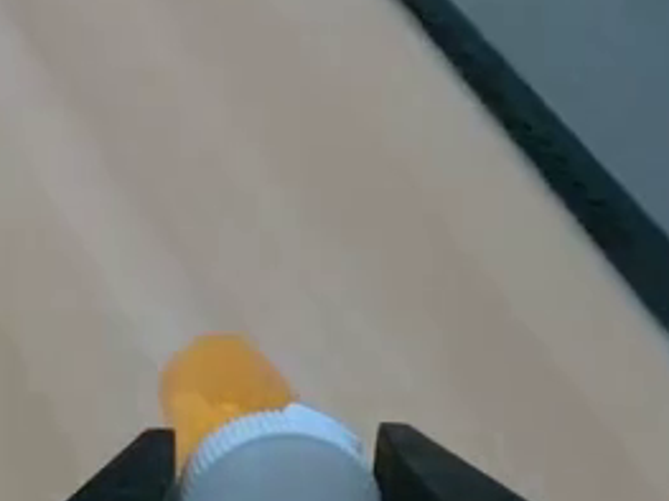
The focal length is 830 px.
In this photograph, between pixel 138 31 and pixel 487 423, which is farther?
pixel 138 31

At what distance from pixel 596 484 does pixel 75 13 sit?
198 mm

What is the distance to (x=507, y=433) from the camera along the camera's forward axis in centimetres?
21.8

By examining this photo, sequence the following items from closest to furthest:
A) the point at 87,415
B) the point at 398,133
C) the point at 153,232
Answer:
the point at 87,415 → the point at 153,232 → the point at 398,133

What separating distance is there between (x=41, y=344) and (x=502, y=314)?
123 millimetres

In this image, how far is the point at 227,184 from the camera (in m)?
0.23

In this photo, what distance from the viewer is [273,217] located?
0.758 ft

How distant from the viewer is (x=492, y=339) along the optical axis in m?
0.23

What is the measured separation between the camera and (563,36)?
145.4 cm

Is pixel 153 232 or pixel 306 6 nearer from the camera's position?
pixel 153 232

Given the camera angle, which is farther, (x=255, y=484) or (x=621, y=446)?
(x=621, y=446)

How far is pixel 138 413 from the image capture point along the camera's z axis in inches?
8.02

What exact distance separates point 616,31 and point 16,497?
1.45 m

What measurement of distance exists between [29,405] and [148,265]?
49 millimetres

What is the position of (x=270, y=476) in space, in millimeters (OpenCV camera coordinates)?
(-8, 27, 96)

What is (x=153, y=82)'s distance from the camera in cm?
24.2

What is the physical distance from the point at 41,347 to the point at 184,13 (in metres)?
0.11

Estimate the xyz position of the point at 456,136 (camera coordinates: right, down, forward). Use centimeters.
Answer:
(3.3, -3.2, 24.9)

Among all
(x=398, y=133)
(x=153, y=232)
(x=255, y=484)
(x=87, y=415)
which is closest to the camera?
(x=255, y=484)

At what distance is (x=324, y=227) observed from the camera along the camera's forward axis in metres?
0.23

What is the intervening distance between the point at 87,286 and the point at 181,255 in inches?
1.06

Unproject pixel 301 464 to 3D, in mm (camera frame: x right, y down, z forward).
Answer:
(-4, 26, 97)

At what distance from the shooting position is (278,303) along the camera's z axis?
221mm
